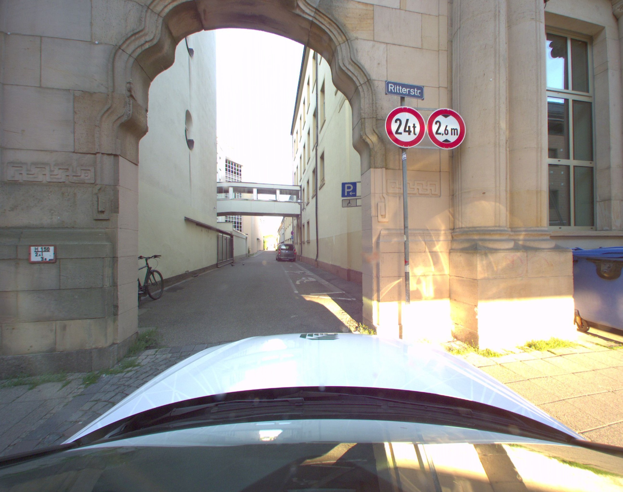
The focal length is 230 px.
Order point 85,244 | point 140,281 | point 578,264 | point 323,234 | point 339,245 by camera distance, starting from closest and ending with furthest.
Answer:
1. point 85,244
2. point 140,281
3. point 578,264
4. point 339,245
5. point 323,234

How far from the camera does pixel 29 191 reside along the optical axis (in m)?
2.74

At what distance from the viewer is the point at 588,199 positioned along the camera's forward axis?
466cm

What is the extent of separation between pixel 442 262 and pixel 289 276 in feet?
23.5

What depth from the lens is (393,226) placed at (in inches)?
142

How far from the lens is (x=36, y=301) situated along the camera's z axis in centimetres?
268

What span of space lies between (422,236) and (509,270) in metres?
1.22

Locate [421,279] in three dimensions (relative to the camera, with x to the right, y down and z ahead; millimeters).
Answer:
(1620, 530, 3564)

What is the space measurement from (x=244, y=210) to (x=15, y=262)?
18964 millimetres

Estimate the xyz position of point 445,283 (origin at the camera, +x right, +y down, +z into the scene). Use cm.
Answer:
(201, 60, 363)

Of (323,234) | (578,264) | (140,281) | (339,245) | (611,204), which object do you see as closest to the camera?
(140,281)

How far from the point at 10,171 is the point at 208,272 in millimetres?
9160

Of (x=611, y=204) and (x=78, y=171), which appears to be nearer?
(x=78, y=171)

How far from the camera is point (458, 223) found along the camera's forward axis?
359cm

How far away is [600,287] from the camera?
11.2ft

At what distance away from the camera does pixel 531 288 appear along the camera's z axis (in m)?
3.32

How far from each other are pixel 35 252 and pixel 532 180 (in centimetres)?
656

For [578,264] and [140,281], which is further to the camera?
[578,264]

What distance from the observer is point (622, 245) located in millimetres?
3676

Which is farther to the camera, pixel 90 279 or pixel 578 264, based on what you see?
pixel 578 264

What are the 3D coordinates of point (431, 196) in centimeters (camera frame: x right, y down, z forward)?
(186, -76, 374)

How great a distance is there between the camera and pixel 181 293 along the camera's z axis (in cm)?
639

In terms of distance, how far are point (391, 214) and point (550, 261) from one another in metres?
2.35
